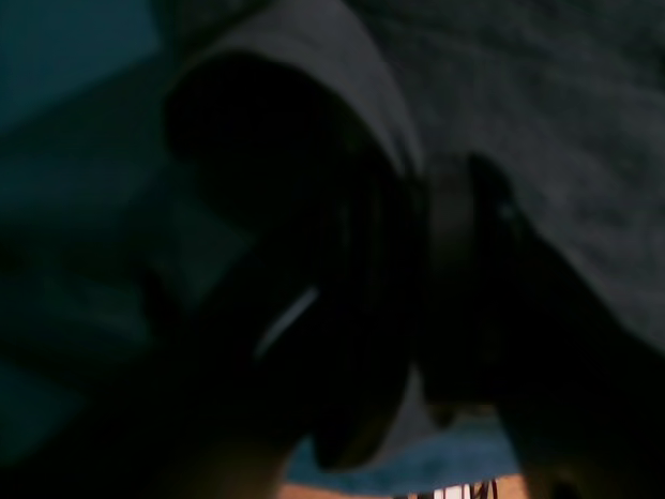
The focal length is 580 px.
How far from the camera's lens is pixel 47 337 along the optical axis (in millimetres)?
167

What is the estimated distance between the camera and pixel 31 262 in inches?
6.50

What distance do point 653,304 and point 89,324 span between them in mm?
155

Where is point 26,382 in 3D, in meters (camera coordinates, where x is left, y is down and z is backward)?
(0.076, 0.034, -0.159)

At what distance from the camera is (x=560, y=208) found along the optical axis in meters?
0.153

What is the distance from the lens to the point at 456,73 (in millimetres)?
153

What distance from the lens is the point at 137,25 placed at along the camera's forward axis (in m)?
0.161

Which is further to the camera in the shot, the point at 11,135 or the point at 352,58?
the point at 11,135

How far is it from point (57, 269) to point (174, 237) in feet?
0.101

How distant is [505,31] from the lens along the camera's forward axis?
0.498ft

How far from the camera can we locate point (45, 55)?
16.1 centimetres

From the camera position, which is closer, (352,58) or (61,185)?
(352,58)

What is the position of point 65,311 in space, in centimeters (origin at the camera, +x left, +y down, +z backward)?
(7.0, 1.6, -16.6)

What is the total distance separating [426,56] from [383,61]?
12mm

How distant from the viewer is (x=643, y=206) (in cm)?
15.4

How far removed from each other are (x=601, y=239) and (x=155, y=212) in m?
0.122

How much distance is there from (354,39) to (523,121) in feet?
0.166

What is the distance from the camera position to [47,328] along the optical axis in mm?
167

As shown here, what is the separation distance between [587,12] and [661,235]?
0.215 ft

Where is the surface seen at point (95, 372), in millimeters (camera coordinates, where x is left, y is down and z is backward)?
(62, 33, -167)
